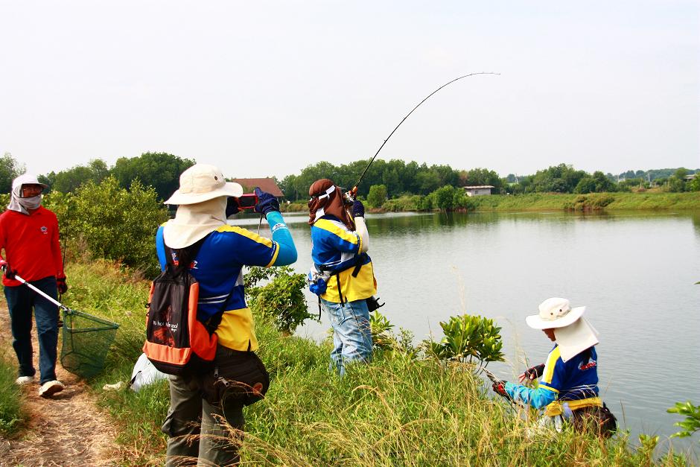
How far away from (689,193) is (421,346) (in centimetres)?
4818

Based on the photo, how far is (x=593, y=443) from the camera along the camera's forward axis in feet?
9.67

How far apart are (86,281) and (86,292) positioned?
2.49 ft

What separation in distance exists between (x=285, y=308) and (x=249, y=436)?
5302 mm

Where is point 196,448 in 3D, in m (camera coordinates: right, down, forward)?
(-0.82, 1.15, 3.08)

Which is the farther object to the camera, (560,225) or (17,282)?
(560,225)

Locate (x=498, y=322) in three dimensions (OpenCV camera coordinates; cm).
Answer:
(262, 158, 1017)

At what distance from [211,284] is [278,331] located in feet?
14.3

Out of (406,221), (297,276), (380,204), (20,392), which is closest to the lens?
(20,392)

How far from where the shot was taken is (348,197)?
4961 millimetres

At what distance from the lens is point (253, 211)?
130 inches

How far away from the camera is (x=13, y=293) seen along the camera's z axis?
4.81 meters

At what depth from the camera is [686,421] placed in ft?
8.87

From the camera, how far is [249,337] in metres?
2.88

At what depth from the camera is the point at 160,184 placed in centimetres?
2553

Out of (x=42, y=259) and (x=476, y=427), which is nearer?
(x=476, y=427)

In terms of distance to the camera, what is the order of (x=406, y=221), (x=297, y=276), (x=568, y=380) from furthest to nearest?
1. (x=406, y=221)
2. (x=297, y=276)
3. (x=568, y=380)

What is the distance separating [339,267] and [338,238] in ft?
0.83

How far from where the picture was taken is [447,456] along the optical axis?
2.61 metres

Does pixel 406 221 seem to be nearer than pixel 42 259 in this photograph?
No

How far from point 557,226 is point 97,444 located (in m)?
30.4

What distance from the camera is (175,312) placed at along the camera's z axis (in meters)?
2.67

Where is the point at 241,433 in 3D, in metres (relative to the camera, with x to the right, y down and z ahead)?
(-0.52, 0.96, 2.76)
